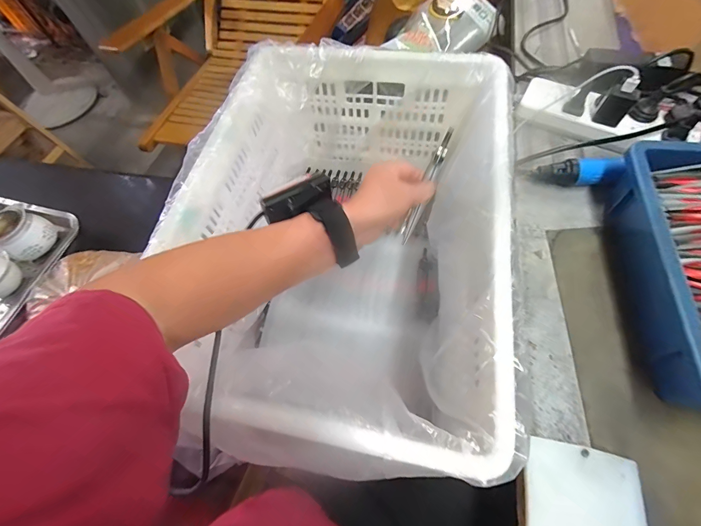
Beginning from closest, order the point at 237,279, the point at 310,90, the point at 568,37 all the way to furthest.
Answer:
the point at 237,279
the point at 310,90
the point at 568,37

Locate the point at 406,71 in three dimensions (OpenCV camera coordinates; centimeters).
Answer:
(7.7, -26.6, 46.5)

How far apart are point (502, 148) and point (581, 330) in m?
0.21

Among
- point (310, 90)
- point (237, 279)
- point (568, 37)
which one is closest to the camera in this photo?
point (237, 279)

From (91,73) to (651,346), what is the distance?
81.50 inches

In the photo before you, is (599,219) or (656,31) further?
(656,31)

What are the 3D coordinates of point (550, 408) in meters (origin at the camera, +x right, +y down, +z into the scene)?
(0.195, 0.142, 0.327)

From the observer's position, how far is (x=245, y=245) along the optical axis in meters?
0.27

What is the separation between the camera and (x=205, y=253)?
255mm

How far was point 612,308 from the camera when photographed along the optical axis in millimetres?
367

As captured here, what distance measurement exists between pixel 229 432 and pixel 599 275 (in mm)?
422

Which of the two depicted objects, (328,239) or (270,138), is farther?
(270,138)

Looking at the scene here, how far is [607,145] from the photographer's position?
44.9 cm

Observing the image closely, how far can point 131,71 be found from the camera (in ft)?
4.13

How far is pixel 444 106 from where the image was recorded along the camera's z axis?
0.51 m

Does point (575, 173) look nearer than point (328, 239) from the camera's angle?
No

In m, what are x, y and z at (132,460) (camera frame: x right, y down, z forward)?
(-0.120, 0.108, 0.184)

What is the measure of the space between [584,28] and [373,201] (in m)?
0.63

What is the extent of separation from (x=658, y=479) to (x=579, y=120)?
433 millimetres

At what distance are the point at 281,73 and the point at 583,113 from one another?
1.420 ft

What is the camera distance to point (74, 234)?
58.8cm

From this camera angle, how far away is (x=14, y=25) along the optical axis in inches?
65.73

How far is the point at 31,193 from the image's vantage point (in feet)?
2.62
